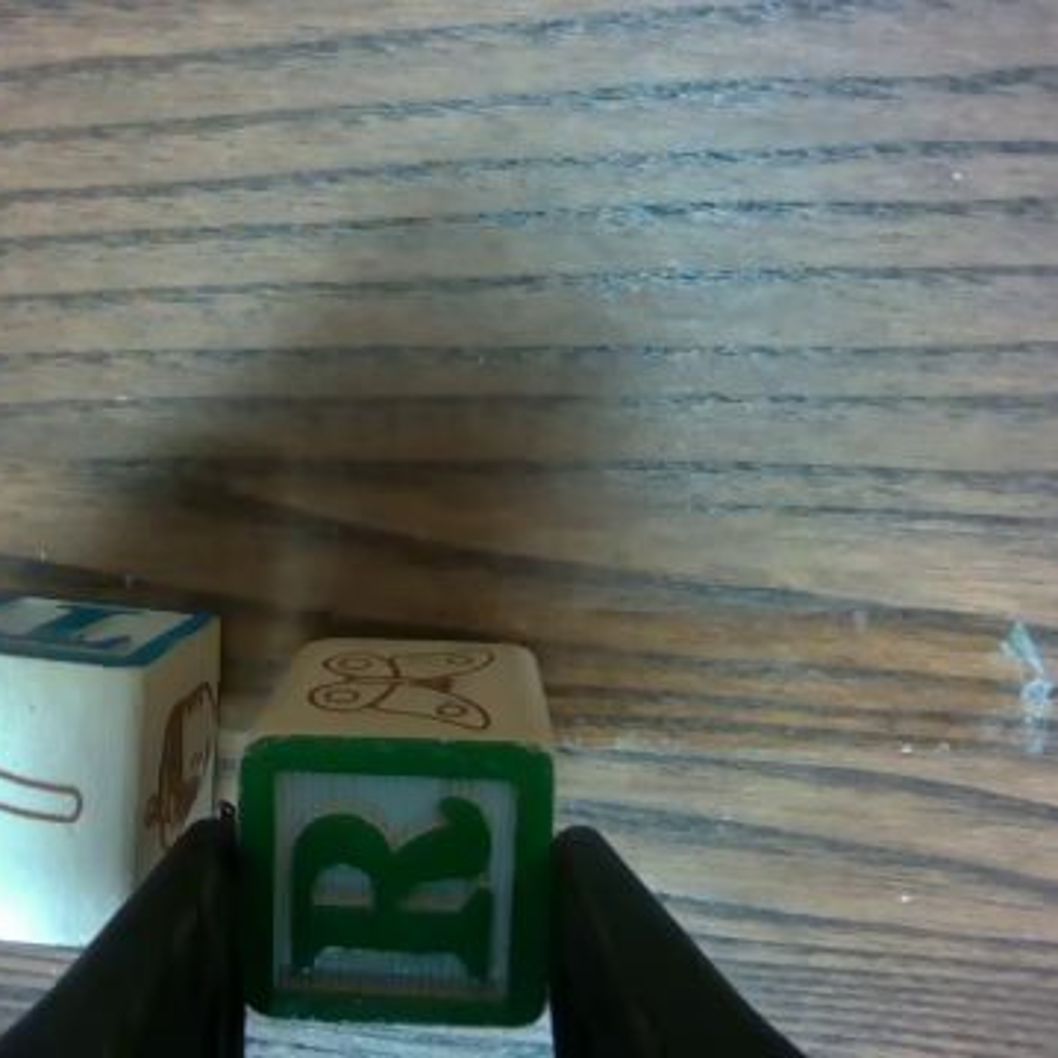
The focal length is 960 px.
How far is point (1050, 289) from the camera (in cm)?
11.2
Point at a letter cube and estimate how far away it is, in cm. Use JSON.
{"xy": [42, 695], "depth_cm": 9.5}
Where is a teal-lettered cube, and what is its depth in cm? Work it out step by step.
Pixel: (404, 745)
Edges: (243, 825), (551, 836)
Apparent size = sqrt((551 - 243)**2 + (836 - 825)**2) = 308 px
Real size ~ 2.7 cm
Distance = focal length * real size / apparent size = 960 * 2.7 / 308 = 8.4 cm
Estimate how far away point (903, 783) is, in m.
0.120
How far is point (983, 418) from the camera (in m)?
0.114
